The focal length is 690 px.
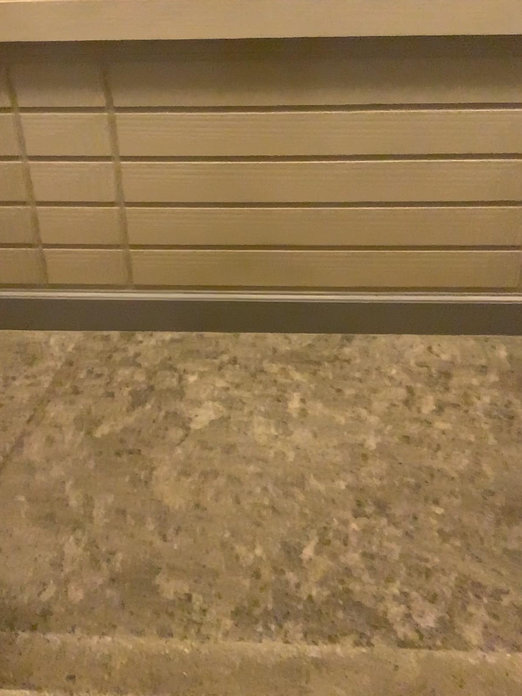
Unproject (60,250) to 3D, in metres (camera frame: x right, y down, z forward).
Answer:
(-1.40, -0.68, 4.74)

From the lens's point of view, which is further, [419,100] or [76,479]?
[419,100]

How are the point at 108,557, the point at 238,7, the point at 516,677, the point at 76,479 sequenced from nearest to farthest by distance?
the point at 516,677
the point at 108,557
the point at 76,479
the point at 238,7

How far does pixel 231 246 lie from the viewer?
4.70 m

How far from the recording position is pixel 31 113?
4.29m

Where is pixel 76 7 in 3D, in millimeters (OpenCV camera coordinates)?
(-1066, -1970, 3901)

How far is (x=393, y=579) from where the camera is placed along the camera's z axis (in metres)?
2.98

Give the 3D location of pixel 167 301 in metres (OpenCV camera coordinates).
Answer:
(-0.67, -0.33, 4.90)

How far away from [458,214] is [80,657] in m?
3.45

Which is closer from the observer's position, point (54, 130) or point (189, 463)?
point (189, 463)

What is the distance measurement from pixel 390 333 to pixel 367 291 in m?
0.34

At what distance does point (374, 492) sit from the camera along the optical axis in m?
3.48

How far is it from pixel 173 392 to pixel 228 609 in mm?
1731

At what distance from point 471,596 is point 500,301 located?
8.08 ft

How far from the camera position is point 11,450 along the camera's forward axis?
12.3ft

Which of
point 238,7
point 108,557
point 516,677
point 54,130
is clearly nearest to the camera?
point 516,677

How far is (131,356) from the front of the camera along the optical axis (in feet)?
15.3

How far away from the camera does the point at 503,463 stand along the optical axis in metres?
3.69

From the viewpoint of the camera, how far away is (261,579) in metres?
2.97

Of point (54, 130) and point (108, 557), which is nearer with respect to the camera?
point (108, 557)

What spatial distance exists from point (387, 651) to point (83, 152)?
11.2ft

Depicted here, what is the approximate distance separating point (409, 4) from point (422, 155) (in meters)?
0.89

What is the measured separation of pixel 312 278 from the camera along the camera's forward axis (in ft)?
15.7
